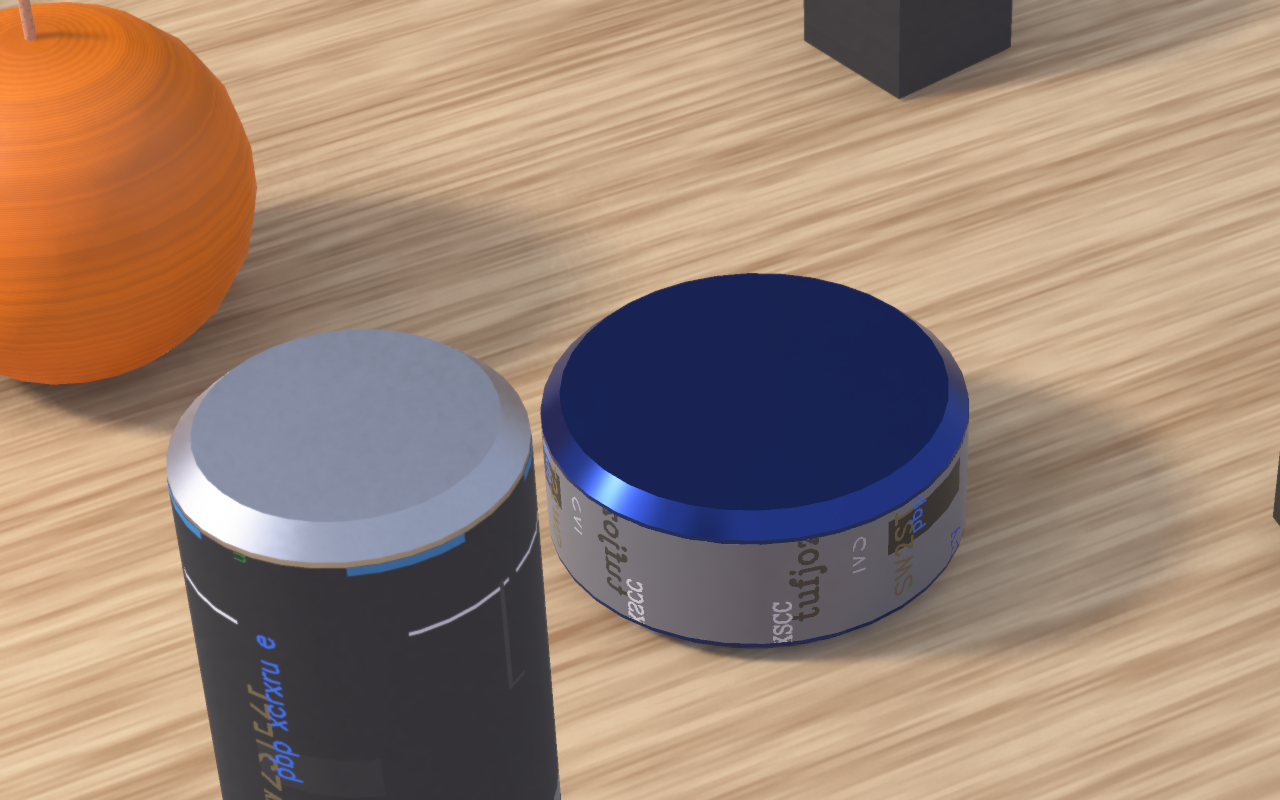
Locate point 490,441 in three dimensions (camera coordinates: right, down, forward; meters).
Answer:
(-0.021, 0.006, 0.443)

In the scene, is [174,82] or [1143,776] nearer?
[1143,776]

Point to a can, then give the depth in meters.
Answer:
[756, 460], 0.594 meters

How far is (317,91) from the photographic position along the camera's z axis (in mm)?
773

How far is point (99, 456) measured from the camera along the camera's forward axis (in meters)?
0.66

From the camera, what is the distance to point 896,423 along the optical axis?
0.60 m

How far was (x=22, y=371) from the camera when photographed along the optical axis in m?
0.66

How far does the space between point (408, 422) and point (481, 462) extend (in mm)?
15

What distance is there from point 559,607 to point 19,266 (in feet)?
0.43

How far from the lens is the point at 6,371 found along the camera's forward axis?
658 millimetres

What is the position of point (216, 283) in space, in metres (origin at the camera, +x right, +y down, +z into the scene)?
(-0.090, -0.025, 0.661)

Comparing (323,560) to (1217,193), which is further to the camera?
(1217,193)

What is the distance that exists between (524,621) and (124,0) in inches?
15.71

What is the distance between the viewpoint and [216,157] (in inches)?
25.62

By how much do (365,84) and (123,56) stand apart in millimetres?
134

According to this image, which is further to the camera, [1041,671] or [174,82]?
[174,82]

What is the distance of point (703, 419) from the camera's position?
60.5cm

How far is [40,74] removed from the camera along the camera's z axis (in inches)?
25.12
